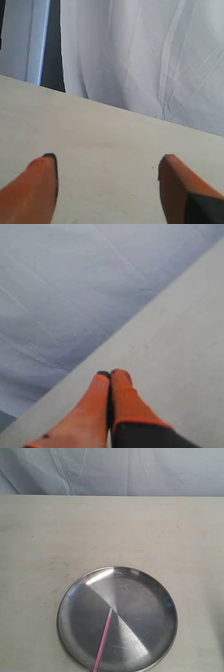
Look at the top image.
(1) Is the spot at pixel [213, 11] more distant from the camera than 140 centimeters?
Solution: no
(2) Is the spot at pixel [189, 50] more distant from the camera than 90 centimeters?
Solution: no
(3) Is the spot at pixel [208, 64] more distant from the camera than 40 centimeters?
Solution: yes
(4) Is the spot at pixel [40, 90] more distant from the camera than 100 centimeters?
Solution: no
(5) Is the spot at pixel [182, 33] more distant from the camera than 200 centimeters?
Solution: no
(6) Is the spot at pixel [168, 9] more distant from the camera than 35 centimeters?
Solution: yes
